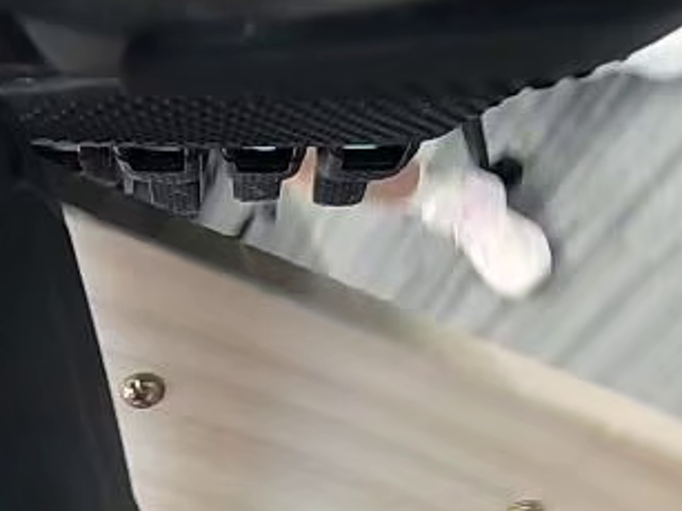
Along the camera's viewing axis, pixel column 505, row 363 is 19.2 centimeters out.
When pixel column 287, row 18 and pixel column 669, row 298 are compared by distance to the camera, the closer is pixel column 287, row 18.
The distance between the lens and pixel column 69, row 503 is 6.0 centimeters.
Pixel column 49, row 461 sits 5.8 centimeters from the camera.
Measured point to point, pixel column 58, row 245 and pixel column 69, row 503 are 2.5 centimeters apart.
